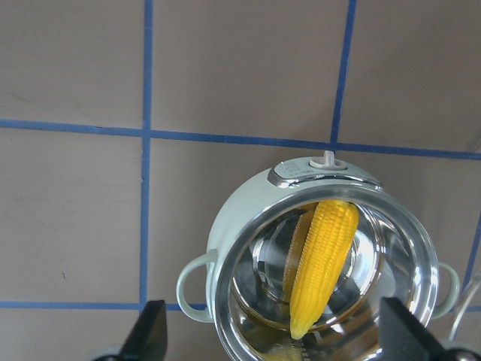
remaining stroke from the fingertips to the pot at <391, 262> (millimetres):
240
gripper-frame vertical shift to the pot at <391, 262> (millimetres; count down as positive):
63
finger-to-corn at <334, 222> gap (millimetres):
228
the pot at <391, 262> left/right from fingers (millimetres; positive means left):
-162
